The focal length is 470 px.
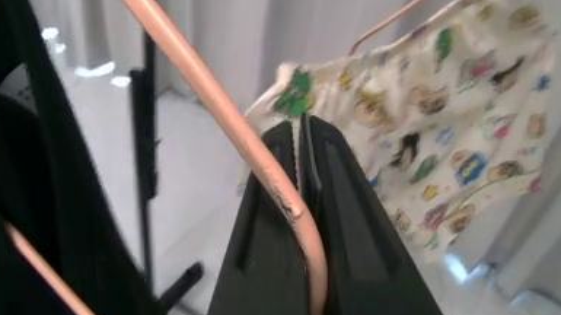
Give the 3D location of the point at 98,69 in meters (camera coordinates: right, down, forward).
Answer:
(-0.772, -0.374, 1.944)

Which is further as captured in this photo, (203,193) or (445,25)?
(203,193)

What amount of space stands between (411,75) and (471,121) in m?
0.163

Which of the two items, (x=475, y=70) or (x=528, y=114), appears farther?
(x=528, y=114)

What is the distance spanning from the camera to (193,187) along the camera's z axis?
1567 millimetres

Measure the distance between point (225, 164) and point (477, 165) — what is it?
1.106 m

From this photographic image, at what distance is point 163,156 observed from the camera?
1652mm

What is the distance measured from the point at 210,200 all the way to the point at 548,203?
3.145 ft

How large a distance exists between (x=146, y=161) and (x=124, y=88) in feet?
3.760

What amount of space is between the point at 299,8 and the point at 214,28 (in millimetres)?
386

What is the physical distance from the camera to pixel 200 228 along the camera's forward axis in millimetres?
1448

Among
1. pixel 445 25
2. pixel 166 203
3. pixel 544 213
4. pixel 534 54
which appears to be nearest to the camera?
pixel 445 25

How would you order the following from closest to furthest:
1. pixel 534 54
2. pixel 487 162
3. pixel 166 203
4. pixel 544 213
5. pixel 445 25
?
1. pixel 445 25
2. pixel 534 54
3. pixel 487 162
4. pixel 544 213
5. pixel 166 203

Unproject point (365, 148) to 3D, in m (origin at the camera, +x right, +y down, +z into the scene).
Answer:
(0.091, -0.011, 0.517)

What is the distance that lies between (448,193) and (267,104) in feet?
1.178

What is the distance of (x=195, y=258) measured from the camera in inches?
53.74

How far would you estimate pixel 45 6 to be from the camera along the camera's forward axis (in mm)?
1958

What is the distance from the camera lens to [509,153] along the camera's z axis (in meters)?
0.675

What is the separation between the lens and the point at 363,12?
1.276 metres

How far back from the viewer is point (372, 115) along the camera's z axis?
49.0 centimetres

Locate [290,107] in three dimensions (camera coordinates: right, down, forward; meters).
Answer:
(0.009, -0.048, 0.442)

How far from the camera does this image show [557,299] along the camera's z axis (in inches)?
55.76

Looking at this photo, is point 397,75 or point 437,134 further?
point 437,134
